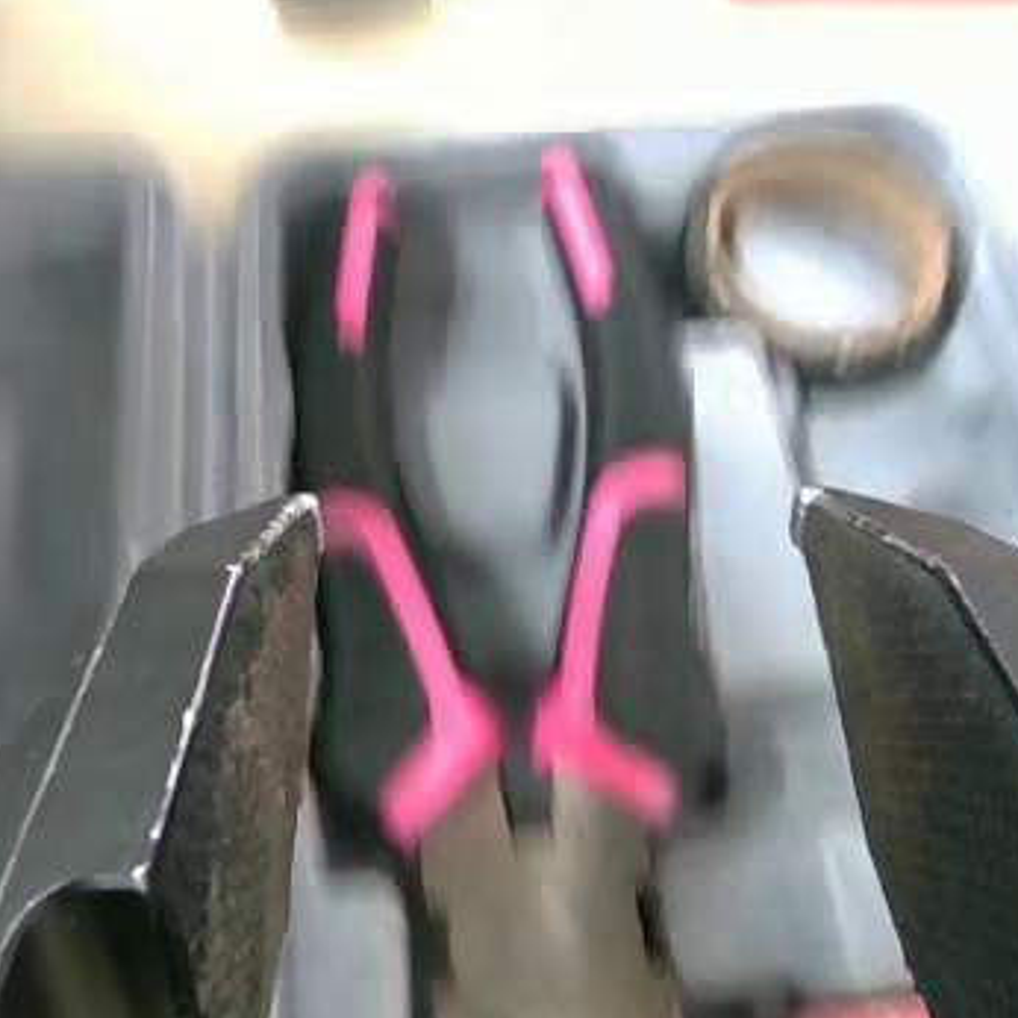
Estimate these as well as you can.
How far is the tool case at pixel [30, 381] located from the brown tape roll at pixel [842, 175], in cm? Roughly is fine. It's about 13 centimeters.
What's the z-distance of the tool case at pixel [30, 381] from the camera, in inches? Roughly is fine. Somewhere near 7 inches.
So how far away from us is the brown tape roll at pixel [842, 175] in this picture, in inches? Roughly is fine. Roughly 7 inches from the viewpoint.
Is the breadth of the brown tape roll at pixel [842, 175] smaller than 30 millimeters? no
